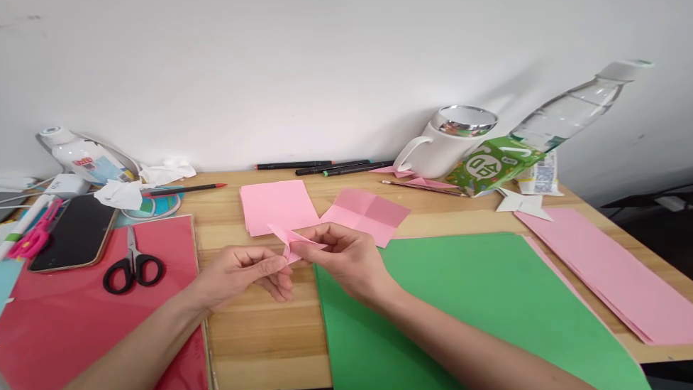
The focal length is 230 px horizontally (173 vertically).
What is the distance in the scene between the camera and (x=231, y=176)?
39.2cm

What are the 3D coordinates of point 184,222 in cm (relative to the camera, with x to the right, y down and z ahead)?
(-23.8, 5.3, 28.5)

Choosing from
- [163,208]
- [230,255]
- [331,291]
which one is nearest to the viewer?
[230,255]

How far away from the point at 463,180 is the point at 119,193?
56.2 cm

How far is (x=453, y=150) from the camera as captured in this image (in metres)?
0.41

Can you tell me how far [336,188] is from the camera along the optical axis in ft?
1.34

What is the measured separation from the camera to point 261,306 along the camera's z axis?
24.4cm

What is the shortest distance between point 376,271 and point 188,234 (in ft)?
0.83

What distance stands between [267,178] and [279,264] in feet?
0.80

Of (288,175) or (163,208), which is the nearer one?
(163,208)

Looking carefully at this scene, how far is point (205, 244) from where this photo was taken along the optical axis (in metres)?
0.28

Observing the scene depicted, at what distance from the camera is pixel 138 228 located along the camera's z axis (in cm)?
25.5

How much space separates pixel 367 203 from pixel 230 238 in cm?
21.9

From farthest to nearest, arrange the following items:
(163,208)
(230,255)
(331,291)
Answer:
(163,208), (331,291), (230,255)

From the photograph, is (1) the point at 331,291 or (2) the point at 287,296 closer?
(2) the point at 287,296

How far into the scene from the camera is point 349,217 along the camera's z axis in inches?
14.35

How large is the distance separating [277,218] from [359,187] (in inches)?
6.64

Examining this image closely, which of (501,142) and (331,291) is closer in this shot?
(331,291)

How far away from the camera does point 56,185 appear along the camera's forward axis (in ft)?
0.84

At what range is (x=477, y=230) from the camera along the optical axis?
15.50 inches

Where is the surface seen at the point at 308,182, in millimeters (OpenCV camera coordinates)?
(-69, -30, 408)

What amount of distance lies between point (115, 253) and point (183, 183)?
17.9 cm

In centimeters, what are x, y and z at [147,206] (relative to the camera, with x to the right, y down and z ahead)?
(-31.7, 2.4, 29.5)
